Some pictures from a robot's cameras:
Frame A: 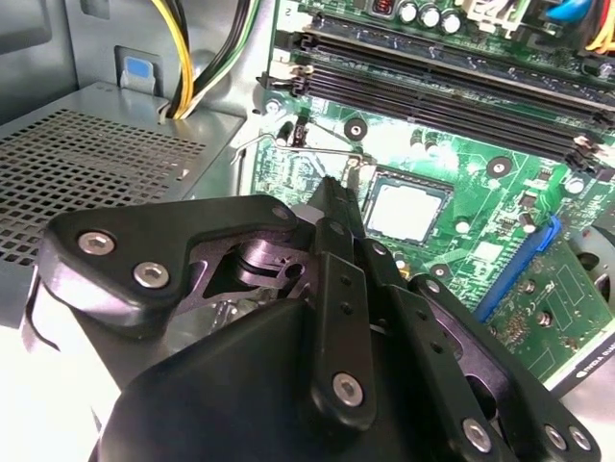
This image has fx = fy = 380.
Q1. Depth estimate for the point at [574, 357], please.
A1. 0.162 m.

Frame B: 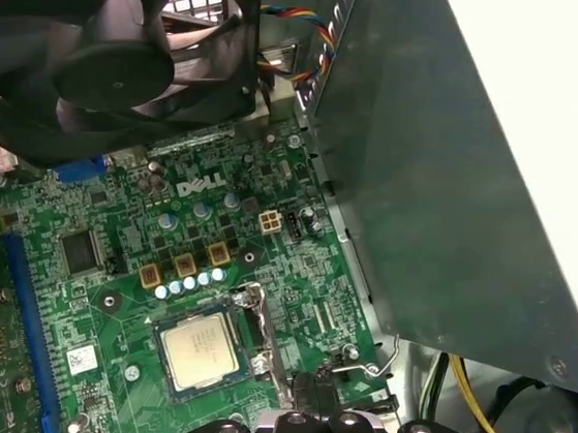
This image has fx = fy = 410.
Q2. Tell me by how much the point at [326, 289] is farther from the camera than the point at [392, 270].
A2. 0.036 m.

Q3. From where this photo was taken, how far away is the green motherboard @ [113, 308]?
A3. 0.210 m.

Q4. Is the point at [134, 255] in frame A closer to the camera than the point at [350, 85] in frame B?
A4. Yes.

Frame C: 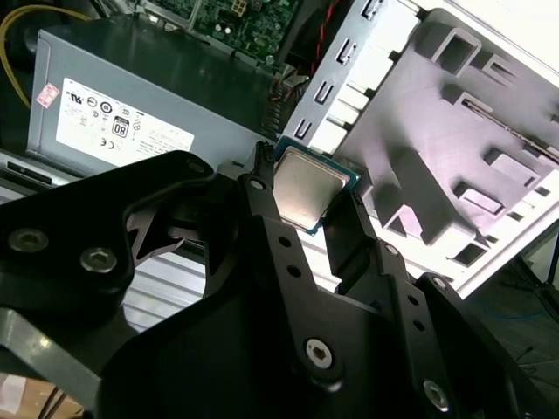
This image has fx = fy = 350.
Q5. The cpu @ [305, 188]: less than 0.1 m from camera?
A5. No.

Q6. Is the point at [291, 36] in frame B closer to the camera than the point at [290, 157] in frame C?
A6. No.

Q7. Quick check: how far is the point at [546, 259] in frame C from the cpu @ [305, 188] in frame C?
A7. 1.582 m.

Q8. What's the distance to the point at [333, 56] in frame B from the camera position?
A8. 0.174 m.

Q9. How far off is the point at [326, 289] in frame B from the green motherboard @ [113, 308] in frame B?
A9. 0.112 m.

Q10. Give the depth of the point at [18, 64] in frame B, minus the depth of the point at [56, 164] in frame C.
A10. -0.103 m.

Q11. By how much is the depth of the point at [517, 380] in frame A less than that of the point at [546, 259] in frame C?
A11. 1.240 m.

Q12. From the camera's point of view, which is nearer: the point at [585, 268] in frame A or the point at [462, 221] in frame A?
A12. The point at [585, 268] in frame A.

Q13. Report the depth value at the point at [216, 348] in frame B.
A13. 0.205 m.

